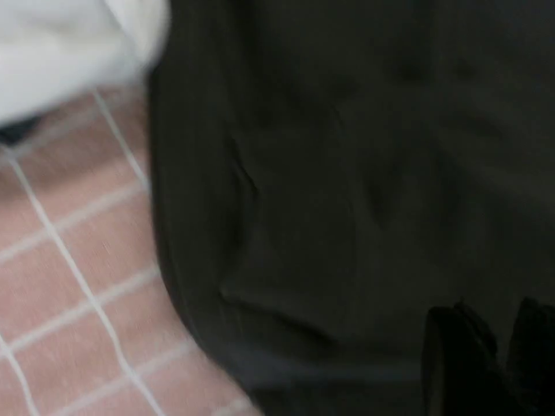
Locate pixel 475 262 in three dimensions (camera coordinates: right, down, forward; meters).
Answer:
(0.091, 0.025, 0.238)

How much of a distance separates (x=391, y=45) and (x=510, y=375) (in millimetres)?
163

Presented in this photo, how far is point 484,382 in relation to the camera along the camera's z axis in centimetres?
8.7

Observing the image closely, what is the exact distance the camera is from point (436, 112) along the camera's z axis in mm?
234

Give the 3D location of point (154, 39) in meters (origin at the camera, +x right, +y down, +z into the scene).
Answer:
(-0.040, -0.055, 0.174)

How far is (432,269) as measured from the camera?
0.238 metres

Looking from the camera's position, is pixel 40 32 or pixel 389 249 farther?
pixel 389 249

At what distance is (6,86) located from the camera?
0.565 feet

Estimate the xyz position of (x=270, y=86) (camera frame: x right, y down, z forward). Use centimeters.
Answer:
(-0.3, -5.4, 23.3)

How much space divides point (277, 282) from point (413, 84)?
108 millimetres

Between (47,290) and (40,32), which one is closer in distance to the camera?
(40,32)

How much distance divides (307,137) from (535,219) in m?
0.110

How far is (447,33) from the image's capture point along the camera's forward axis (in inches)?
9.14

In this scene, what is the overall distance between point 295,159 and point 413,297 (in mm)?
84

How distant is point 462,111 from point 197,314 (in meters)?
0.149

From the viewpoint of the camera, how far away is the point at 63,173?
0.242 meters

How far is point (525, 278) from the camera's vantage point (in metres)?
0.239

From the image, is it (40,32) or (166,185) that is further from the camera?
(166,185)

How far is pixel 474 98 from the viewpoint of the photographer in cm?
23.4

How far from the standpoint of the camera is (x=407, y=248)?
0.778ft

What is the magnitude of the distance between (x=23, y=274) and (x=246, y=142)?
0.120 metres
